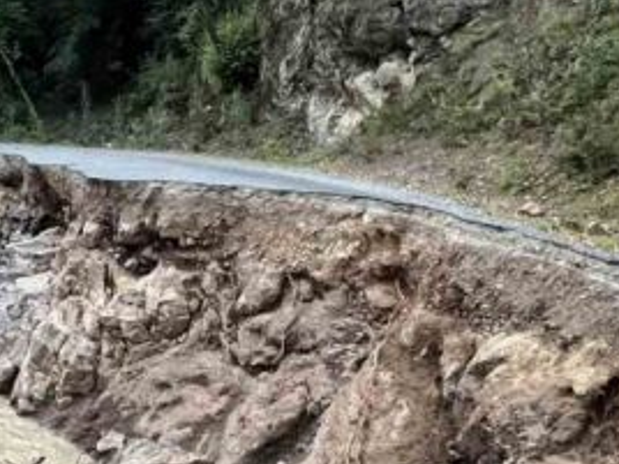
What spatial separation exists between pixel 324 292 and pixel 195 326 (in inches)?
62.1

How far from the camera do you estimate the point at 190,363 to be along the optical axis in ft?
26.7

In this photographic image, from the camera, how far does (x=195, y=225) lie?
922 centimetres

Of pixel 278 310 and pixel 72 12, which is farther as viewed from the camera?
pixel 72 12

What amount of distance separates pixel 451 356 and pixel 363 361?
0.98 metres

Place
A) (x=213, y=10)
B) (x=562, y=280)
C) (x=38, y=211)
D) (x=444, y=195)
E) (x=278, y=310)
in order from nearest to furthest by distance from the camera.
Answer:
1. (x=562, y=280)
2. (x=278, y=310)
3. (x=444, y=195)
4. (x=38, y=211)
5. (x=213, y=10)

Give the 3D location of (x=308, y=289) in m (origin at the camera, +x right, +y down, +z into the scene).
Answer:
(-0.06, 0.55, 7.95)

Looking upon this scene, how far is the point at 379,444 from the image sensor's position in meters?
6.20

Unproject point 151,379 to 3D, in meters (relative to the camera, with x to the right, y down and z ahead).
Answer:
(-1.63, 1.52, 8.15)

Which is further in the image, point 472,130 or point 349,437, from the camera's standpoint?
point 472,130

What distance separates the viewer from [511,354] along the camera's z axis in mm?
6061

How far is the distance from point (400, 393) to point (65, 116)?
50.2ft

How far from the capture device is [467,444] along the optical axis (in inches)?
233

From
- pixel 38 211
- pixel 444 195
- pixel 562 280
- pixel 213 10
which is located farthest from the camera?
pixel 213 10

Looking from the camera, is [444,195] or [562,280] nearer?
[562,280]

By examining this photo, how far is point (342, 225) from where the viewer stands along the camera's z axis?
805 centimetres

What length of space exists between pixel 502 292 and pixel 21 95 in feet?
54.6

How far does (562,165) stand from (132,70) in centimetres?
1253

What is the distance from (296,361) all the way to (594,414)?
110 inches

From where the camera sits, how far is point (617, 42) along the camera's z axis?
9925 mm

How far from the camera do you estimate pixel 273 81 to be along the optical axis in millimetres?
15423

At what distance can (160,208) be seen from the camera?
9.58 metres

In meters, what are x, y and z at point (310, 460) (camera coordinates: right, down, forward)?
(-0.03, 1.82, 6.63)
